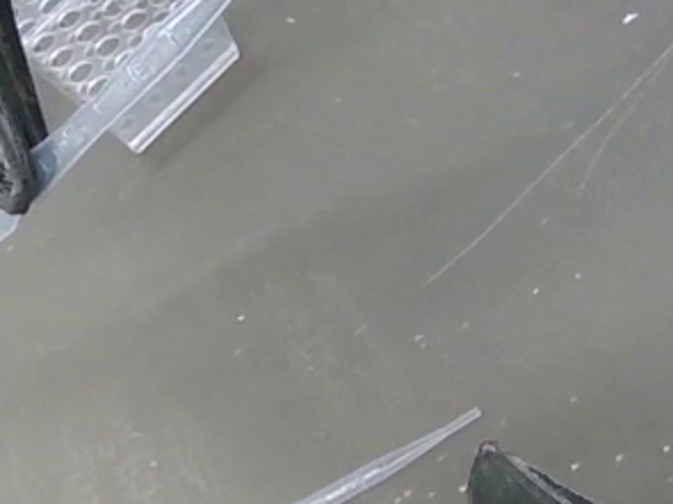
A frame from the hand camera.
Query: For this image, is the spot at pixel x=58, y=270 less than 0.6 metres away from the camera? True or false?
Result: true
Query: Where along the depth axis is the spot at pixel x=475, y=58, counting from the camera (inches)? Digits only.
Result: 16.7
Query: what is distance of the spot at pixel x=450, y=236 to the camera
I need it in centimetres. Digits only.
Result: 38.1
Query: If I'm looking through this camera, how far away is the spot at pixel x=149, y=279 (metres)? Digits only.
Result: 0.412
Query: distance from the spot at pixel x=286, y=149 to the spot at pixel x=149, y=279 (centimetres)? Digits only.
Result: 8.9
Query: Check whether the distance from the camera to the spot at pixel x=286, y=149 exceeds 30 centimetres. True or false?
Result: true
